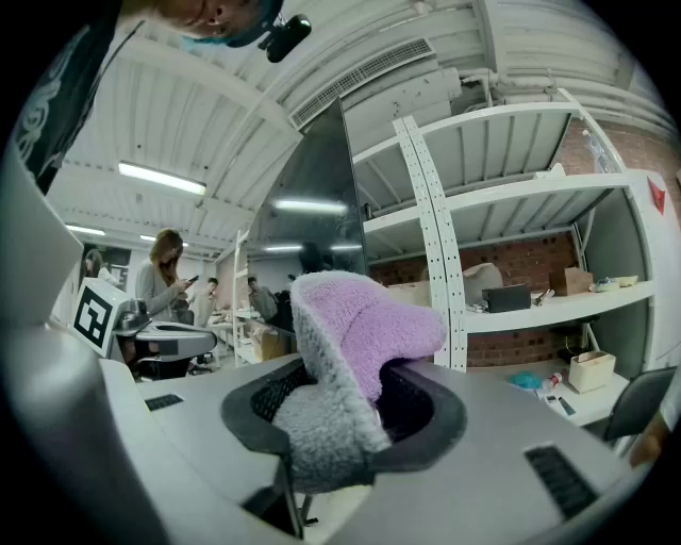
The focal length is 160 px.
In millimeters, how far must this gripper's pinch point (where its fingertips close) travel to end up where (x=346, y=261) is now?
229

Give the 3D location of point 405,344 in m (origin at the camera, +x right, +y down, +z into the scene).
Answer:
(0.030, 0.034, 0.071)

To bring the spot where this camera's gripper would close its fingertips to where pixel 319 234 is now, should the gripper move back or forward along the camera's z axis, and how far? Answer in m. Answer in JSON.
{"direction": "forward", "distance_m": 0.284}

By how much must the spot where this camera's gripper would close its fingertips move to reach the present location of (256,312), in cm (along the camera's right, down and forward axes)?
(-56.0, 20.4, 86.2)

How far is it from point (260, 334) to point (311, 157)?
4.403 ft

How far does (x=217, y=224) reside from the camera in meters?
3.303

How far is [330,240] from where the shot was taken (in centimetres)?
35.9

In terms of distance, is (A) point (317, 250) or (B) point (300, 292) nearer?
(B) point (300, 292)

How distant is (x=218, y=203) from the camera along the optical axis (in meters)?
2.474

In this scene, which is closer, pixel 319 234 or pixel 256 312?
pixel 319 234

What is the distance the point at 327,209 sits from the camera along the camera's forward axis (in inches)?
14.53

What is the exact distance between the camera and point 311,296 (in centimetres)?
8.4

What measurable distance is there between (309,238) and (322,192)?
0.422 feet

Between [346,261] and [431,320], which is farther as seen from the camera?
[346,261]

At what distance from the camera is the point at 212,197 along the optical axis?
93.40 inches

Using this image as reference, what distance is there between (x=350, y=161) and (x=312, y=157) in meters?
0.203

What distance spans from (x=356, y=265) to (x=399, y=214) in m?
0.444

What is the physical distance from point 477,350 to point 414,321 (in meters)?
1.199

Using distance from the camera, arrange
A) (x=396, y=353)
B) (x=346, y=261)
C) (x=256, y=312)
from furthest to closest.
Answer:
(x=256, y=312) > (x=346, y=261) > (x=396, y=353)

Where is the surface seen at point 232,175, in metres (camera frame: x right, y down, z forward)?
(-1.745, -1.541, 2.009)

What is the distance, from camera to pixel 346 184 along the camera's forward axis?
322mm

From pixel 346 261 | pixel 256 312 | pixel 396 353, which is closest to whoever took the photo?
pixel 396 353

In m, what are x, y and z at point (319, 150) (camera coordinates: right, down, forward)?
(-0.070, -0.359, 0.404)

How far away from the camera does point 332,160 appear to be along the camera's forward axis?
358mm

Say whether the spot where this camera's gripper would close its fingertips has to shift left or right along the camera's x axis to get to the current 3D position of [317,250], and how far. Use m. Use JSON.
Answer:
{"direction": "left", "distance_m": 0.058}

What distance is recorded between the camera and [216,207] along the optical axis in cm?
245.5

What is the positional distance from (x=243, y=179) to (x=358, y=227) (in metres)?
2.848
